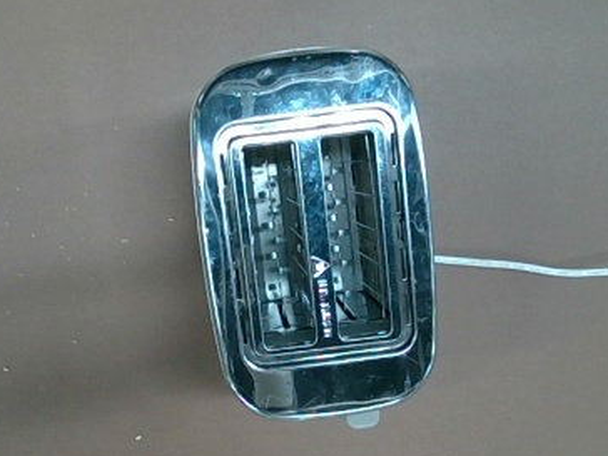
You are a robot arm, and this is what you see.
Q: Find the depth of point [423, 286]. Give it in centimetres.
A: Roughly 44.8 cm
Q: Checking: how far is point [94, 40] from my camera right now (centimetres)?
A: Roughly 57.8 cm
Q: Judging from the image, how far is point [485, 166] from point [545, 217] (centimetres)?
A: Roughly 7.7 cm
